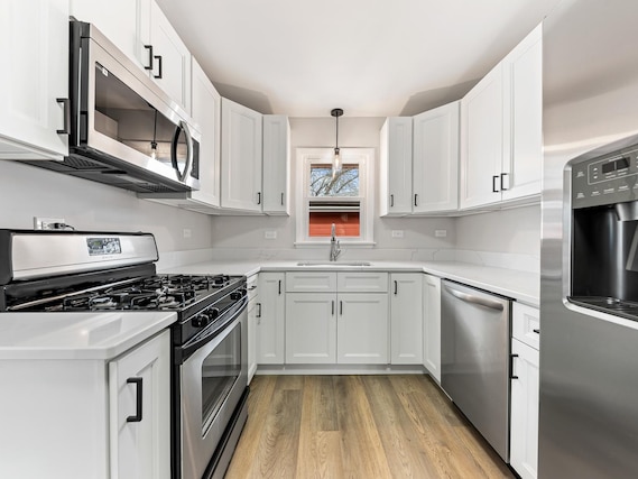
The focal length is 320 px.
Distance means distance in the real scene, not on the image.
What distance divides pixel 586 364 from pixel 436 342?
163cm

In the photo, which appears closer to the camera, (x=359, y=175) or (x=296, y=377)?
(x=296, y=377)

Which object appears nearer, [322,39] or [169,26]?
[169,26]

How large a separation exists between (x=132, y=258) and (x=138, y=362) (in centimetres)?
104

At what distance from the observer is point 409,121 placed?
2957 mm

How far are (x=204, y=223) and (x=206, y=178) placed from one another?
95 cm

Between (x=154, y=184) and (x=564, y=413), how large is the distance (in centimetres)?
195

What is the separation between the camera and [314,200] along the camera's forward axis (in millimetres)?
3440

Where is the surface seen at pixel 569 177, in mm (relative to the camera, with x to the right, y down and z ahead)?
(711, -175, 919)

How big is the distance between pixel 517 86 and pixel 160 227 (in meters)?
2.43

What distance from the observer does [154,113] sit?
1419mm

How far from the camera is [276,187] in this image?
2.95 m

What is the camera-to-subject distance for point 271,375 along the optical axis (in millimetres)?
2728

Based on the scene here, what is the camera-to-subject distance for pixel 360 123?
338cm

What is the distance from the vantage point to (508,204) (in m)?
2.22

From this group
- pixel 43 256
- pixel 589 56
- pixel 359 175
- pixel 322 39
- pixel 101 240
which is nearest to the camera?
pixel 589 56

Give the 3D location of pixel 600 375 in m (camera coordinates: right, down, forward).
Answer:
(0.71, 0.34, 0.82)

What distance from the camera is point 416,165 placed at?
9.68ft

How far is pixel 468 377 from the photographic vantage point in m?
1.91

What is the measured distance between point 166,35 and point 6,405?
170 centimetres

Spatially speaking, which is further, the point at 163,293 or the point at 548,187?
the point at 163,293

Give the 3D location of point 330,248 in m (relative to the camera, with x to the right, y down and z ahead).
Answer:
(0.12, 0.09, 3.38)

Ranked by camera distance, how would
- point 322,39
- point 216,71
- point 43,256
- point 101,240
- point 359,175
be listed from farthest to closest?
point 359,175, point 216,71, point 322,39, point 101,240, point 43,256
